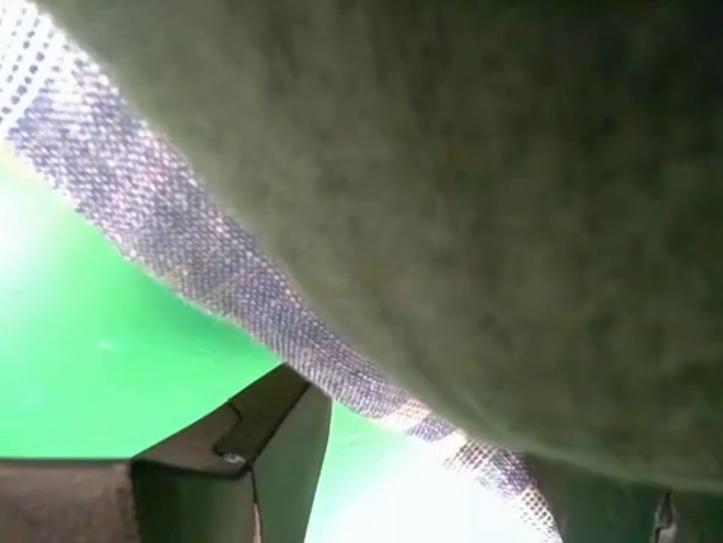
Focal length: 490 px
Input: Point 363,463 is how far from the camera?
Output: 13.0 centimetres
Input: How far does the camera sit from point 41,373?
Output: 11.7 centimetres
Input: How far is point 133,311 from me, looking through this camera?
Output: 11.4 centimetres
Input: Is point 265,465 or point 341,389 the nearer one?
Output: point 265,465
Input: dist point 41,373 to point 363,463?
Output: 8.4 centimetres
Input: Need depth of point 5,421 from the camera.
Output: 12.0 centimetres
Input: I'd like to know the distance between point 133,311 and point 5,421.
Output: 4.6 centimetres
